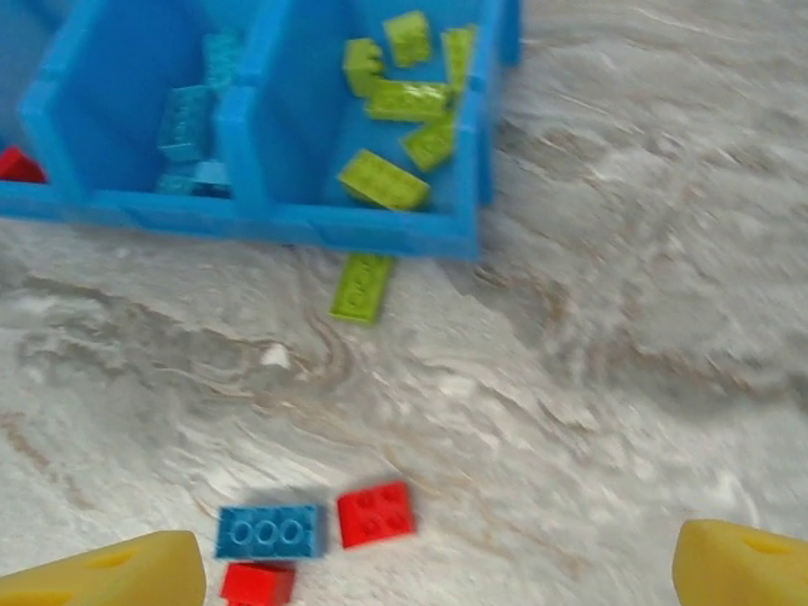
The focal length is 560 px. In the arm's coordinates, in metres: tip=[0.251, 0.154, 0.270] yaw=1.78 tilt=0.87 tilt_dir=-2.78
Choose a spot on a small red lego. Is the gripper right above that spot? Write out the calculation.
Small red lego: pixel (377, 512)
Spot straight below the gripper: (518, 574)
Offset right in the image ≈ -0.079 m
Offset up in the image ≈ 0.035 m
Image right, in the arm's axes = (cos(yaw), sin(yaw)) = (cos(1.78), sin(1.78)) = (-0.208, 0.978)
Image up, in the arm's axes = (-sin(yaw), cos(yaw)) = (-0.978, -0.208)
Move = offset right × image right + offset up × image up = -0.079 × (-0.208, 0.978) + 0.035 × (-0.978, -0.208) = (-0.018, -0.085) m
Target = tip + move = (0.251, 0.154) + (-0.018, -0.085) = (0.233, 0.069) m
Distance to move = √((-0.018)² + (-0.085)²) = 0.087 m
Lined up (within 0.02 m)? 0.087 ≥ 0.02, so no
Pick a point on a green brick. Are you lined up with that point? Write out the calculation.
Green brick: pixel (362, 288)
Spot straight below the gripper: (518, 574)
Offset right in the image ≈ -0.095 m
Offset up in the image ≈ 0.192 m
Image right, in the arm's axes = (cos(yaw), sin(yaw)) = (cos(1.78), sin(1.78)) = (-0.208, 0.978)
Image up, in the arm's axes = (-sin(yaw), cos(yaw)) = (-0.978, -0.208)
Move = offset right × image right + offset up × image up = -0.095 × (-0.208, 0.978) + 0.192 × (-0.978, -0.208) = (-0.168, -0.133) m
Target = tip + move = (0.251, 0.154) + (-0.168, -0.133) = (0.083, 0.021) m
Distance to move = √((-0.168)² + (-0.133)²) = 0.214 m
Lined up (within 0.02 m)? 0.214 ≥ 0.02, so no
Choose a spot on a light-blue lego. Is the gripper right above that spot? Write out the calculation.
Light-blue lego: pixel (285, 532)
Spot straight below the gripper: (518, 574)
Offset right in the image ≈ -0.136 m
Offset up in the image ≈ 0.026 m
Image right, in the arm's axes = (cos(yaw), sin(yaw)) = (cos(1.78), sin(1.78)) = (-0.208, 0.978)
Image up, in the arm's axes = (-sin(yaw), cos(yaw)) = (-0.978, -0.208)
Move = offset right × image right + offset up × image up = -0.136 × (-0.208, 0.978) + 0.026 × (-0.978, -0.208) = (0.003, -0.138) m
Target = tip + move = (0.251, 0.154) + (0.003, -0.138) = (0.254, 0.016) m
Distance to move = √(0.003² + (-0.138)²) = 0.138 m
Lined up (within 0.02 m)? 0.138 ≥ 0.02, so no
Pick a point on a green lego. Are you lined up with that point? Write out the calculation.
Green lego: pixel (370, 178)
Spot straight below the gripper: (518, 574)
Offset right in the image ≈ -0.086 m
Offset up in the image ≈ 0.274 m
Image right, in the arm's axes = (cos(yaw), sin(yaw)) = (cos(1.78), sin(1.78)) = (-0.208, 0.978)
Image up, in the arm's axes = (-sin(yaw), cos(yaw)) = (-0.978, -0.208)
Move = offset right × image right + offset up × image up = -0.086 × (-0.208, 0.978) + 0.274 × (-0.978, -0.208) = (-0.250, -0.141) m
Target = tip + move = (0.251, 0.154) + (-0.250, -0.141) = (0.001, 0.013) m
Distance to move = √((-0.250)² + (-0.141)²) = 0.287 m
Lined up (within 0.02 m)? 0.287 ≥ 0.02, so no
